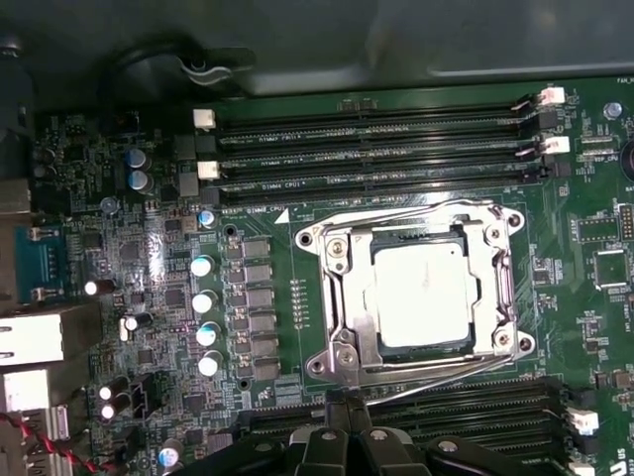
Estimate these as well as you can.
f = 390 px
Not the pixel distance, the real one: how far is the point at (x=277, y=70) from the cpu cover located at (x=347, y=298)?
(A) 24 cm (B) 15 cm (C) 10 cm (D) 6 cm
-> (C)
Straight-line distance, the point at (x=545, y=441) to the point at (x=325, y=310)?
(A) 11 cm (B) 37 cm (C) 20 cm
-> (A)
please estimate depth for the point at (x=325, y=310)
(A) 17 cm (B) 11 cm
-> (A)
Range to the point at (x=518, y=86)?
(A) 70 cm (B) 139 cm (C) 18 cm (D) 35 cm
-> (C)
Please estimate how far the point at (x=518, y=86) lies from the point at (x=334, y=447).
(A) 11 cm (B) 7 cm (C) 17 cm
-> (C)
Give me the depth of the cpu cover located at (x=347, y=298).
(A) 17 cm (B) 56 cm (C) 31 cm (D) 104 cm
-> (A)
